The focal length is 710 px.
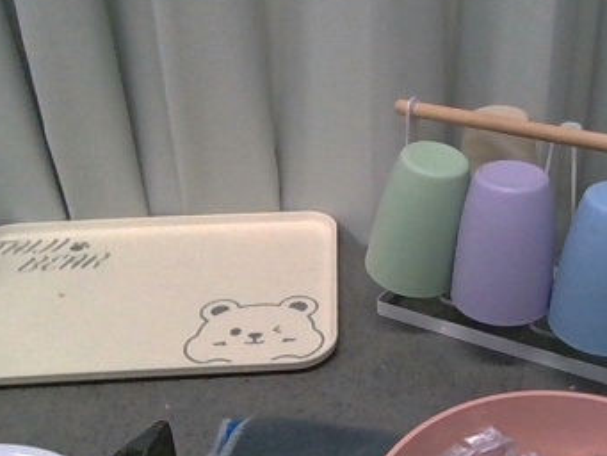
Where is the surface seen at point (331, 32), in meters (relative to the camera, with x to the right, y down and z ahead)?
(0.028, -0.181, 0.677)

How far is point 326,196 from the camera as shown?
77.8 centimetres

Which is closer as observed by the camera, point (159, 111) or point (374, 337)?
point (374, 337)

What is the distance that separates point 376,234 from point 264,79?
0.778 feet

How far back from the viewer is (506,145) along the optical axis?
583mm

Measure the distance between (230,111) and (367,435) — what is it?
1.262 feet

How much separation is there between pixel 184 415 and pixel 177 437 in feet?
0.076

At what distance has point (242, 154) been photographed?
30.10 inches

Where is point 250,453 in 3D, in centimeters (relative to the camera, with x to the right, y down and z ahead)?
(-3.5, 15.0, 47.0)

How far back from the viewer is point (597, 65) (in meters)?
0.688

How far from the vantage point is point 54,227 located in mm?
825

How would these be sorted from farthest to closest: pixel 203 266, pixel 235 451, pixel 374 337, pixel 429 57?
1. pixel 203 266
2. pixel 429 57
3. pixel 374 337
4. pixel 235 451

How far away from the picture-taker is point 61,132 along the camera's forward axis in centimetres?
74.2

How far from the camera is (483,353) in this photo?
57.4cm

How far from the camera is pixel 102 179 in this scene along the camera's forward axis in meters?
0.784

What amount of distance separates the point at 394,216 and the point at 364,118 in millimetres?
185

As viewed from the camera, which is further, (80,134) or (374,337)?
(80,134)

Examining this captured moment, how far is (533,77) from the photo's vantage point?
654mm

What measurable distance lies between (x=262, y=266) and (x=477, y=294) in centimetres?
27.1

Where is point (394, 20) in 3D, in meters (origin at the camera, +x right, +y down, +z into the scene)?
(0.083, -0.187, 0.650)

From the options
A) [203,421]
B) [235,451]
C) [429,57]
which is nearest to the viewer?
[235,451]

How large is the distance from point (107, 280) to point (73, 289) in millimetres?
32

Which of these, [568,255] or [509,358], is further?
[509,358]
